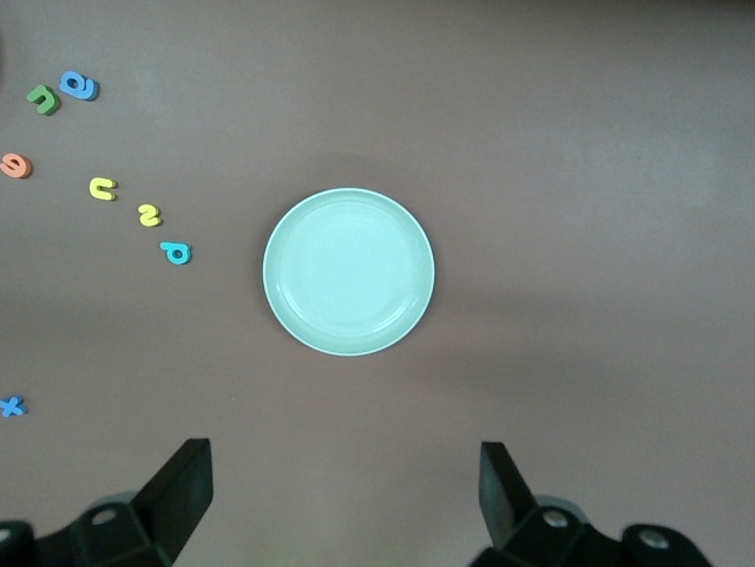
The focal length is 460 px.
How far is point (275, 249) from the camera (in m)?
0.526
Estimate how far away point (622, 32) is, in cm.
50.7
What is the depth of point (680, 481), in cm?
63.9
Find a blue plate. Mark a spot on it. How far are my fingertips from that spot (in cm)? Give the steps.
Where the fingertips would meet: at (350, 451), depth ~ 16.4 cm
Blue plate: at (349, 266), depth ~ 54.7 cm
Forward = object depth - fingertip depth = 54.7 - 16.4 = 38.3 cm
Right of the fingertips ~ -2.6 cm
Down from the fingertips ~ -8.2 cm
Straight-line distance = sqrt(forward**2 + right**2 + down**2) = sqrt(38.3**2 + (-2.6)**2 + (-8.2)**2) = 39.3 cm
